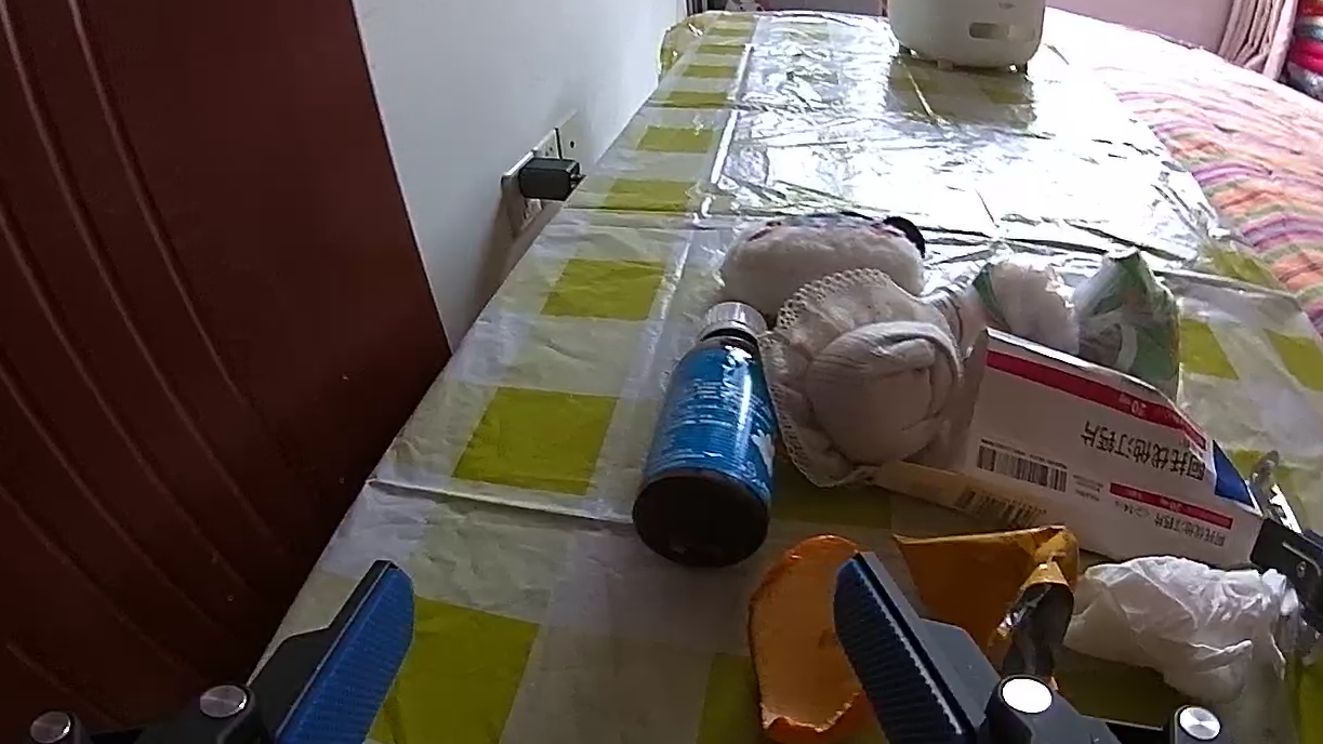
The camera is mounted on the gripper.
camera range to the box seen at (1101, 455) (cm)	18.5
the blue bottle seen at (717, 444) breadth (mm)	38
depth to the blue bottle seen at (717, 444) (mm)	193
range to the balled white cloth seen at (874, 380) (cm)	20.6
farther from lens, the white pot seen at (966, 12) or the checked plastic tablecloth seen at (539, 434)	white pot
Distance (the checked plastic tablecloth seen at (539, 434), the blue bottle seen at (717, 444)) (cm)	9.2
